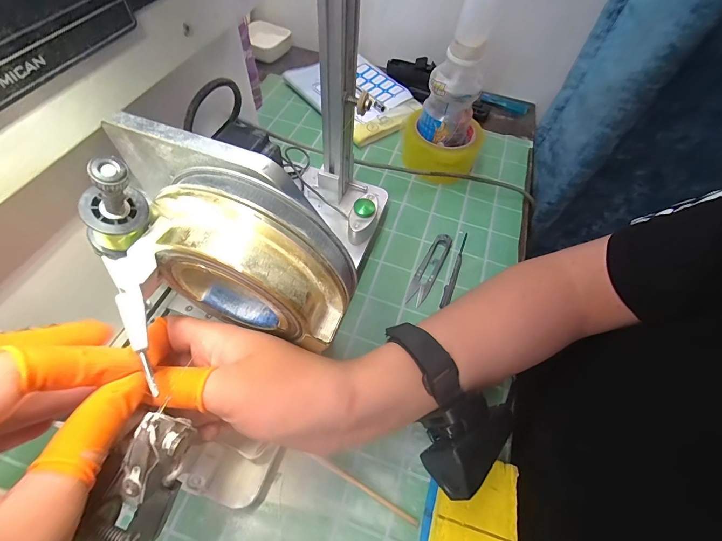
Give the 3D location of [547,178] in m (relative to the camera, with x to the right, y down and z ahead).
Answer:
(0.309, -0.154, 0.556)

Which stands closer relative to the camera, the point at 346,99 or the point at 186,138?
the point at 186,138

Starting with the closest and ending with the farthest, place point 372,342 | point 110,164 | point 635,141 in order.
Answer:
point 110,164 < point 372,342 < point 635,141

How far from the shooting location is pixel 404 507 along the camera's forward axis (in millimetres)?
263

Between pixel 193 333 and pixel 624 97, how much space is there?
525 mm

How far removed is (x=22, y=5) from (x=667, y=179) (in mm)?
728

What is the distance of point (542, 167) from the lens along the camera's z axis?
55.8cm

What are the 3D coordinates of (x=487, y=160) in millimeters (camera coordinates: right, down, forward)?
(181, -157, 477)

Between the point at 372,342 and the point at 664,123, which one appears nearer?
the point at 372,342

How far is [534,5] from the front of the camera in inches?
21.58

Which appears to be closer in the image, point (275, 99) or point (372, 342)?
point (372, 342)

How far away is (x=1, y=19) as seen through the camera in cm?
13.4

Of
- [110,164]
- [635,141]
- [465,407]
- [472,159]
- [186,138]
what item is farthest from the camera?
[635,141]

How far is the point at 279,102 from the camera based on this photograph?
539mm

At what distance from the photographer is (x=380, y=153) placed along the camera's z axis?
1.596 ft

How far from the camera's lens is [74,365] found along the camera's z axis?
0.142 meters

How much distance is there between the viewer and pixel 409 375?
0.212 metres

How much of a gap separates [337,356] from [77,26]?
0.279m

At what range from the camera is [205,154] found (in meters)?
0.161

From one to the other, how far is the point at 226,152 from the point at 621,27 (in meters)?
0.479

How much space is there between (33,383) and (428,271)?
326 millimetres

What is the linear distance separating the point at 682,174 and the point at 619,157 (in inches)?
3.52

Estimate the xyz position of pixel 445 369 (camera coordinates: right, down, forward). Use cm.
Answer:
(5.5, 6.5, 22.1)
